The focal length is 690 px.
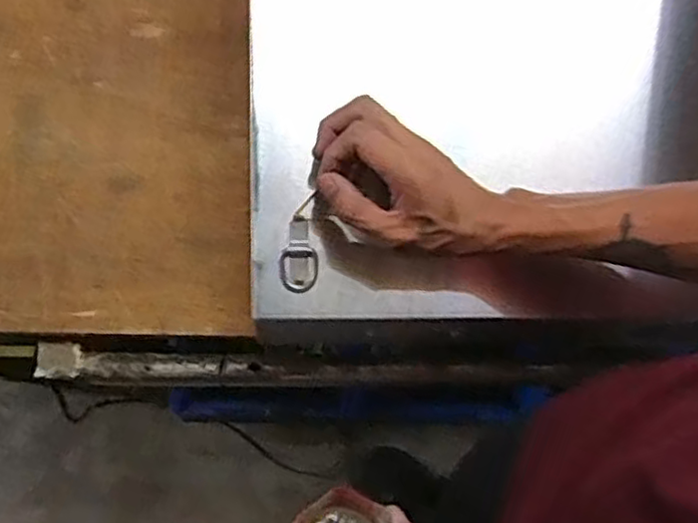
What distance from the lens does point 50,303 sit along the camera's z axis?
0.632 meters

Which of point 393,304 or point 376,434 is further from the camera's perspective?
point 376,434

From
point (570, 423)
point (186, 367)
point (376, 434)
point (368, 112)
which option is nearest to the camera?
point (368, 112)

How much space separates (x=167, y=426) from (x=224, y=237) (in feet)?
2.706

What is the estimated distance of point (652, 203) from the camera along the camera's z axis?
463mm

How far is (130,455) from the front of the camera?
4.390 ft

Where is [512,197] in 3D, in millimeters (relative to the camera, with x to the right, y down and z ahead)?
(118, -47, 510)

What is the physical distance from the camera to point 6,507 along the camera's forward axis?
50.91 inches

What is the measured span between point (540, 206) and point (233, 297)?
0.994 ft

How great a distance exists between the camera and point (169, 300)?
2.117ft

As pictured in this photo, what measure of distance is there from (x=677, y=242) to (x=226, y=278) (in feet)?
1.270

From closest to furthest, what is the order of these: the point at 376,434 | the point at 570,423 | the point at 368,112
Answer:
the point at 368,112 < the point at 570,423 < the point at 376,434

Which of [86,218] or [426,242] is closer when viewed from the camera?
[426,242]

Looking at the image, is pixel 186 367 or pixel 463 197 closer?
pixel 463 197

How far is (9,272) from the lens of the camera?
2.088 feet

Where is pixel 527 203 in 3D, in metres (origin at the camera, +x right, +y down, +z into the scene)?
(0.126, -0.041, 0.497)

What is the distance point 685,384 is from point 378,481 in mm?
962

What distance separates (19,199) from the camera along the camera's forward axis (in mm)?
660

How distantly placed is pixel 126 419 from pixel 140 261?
808 millimetres

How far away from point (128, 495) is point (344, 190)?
1.063 meters

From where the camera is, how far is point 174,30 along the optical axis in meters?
0.740

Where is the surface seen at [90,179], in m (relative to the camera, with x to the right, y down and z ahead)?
(-0.261, -0.082, 0.673)

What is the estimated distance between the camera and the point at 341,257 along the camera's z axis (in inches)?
21.72
